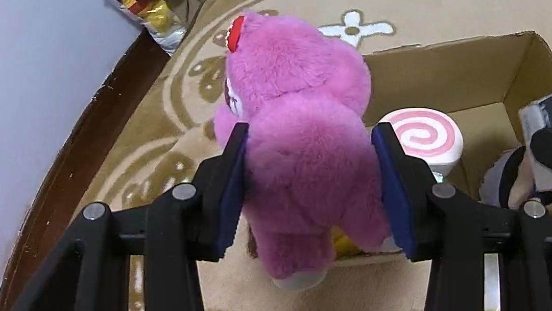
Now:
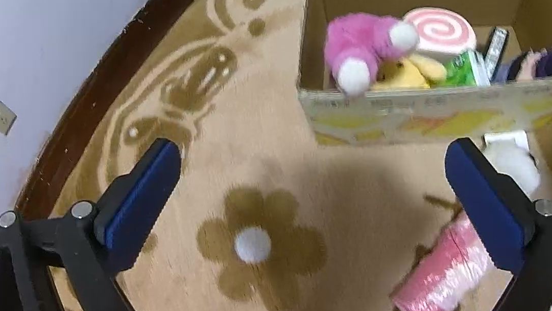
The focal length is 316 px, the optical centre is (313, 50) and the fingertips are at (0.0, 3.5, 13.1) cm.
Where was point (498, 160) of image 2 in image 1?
[487, 289]
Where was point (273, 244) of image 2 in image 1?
out of view
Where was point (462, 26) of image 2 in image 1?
[447, 128]
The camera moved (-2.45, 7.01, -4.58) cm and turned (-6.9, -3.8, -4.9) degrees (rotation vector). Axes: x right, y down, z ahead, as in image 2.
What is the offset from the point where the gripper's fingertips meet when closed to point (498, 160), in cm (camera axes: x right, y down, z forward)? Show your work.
In image 1: (487, 289)
Lens distortion: too large to triangulate
Depth ≈ 21.8 cm
Right of the camera ≈ 15.3 cm
Down from the camera ≈ 9.1 cm
Offset = (right, down, depth) - fingertips = (15.3, 9.1, 21.8) - (0.0, 3.5, 13.1) = (15.3, 5.6, 8.7) cm
If I closed now, would that point be between the fingertips? no
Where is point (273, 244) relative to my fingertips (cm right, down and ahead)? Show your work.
In image 1: out of view, so can't triangulate
Depth ≈ 23.8 cm
Right of the camera ≈ -3.5 cm
Down from the camera ≈ 17.0 cm
Offset = (right, down, depth) - fingertips = (-3.5, 17.0, 23.8) - (0.0, 3.5, 13.1) = (-3.5, 13.5, 10.7) cm
If I closed now, would that point be between the fingertips? no
